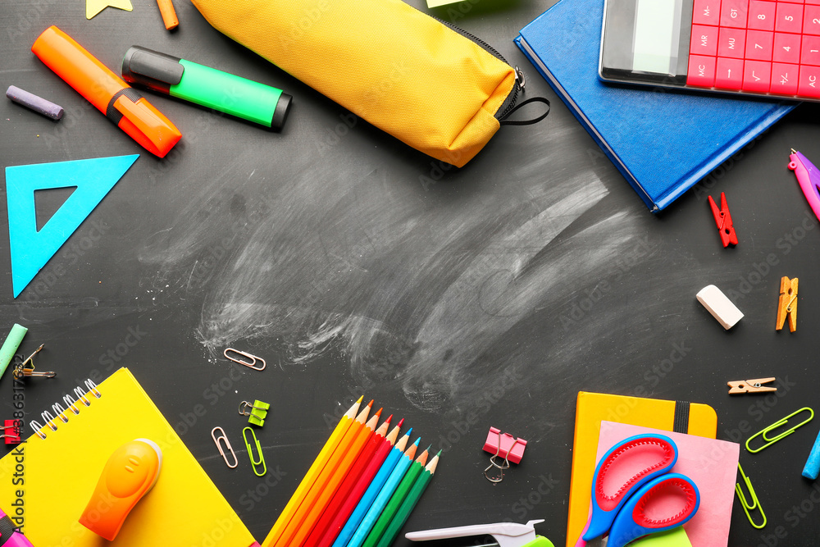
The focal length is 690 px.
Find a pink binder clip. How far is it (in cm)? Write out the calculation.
Position in the image: (503, 451)
Edge pixels: (494, 482), (507, 433)
Size in pixels = √((507 - 494)² + (482 - 433)²) = 51 px
Real size ≈ 3.4 cm
Depth = focal length · real size / size in pixels = 690 · 3.4 / 51 = 46.0 cm
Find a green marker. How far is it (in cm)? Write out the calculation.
Position in the image: (206, 87)
Edge pixels: (122, 59), (286, 111)
Size in pixels = √((286 - 122)² + (111 - 59)²) = 172 px
Real size ≈ 11.5 cm
Depth = focal length · real size / size in pixels = 690 · 11.5 / 172 = 46.1 cm
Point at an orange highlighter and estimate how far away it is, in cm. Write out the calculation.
Position in the image: (107, 92)
Edge pixels: (39, 36), (172, 146)
Size in pixels = √((172 - 39)² + (146 - 36)²) = 173 px
Real size ≈ 11.5 cm
Depth = focal length · real size / size in pixels = 690 · 11.5 / 173 = 45.9 cm
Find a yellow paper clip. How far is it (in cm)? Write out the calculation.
Position in the image: (776, 426)
Edge pixels: (746, 448), (813, 410)
Size in pixels = √((813 - 746)² + (448 - 410)²) = 77 px
Real size ≈ 5.2 cm
Depth = focal length · real size / size in pixels = 690 · 5.2 / 77 = 46.6 cm
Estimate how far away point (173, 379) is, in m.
0.461
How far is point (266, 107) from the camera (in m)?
0.459
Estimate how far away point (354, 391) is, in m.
0.463
